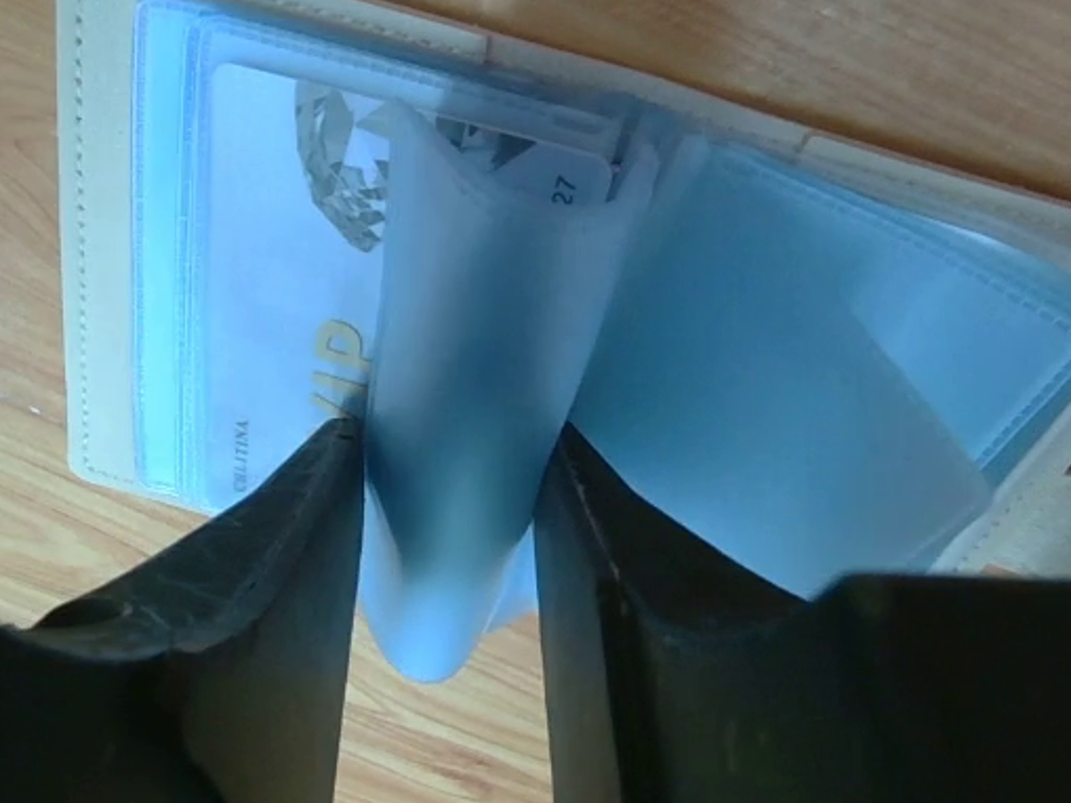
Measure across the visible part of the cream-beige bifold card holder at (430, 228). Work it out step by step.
Physical span ≈ 16.2 cm
Edges: (64, 247), (1018, 508)
Span in the image = √((1018 − 64)² + (508 − 247)²) = 989 px
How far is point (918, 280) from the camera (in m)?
0.127
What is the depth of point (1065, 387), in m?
0.133
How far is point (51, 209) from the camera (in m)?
0.148
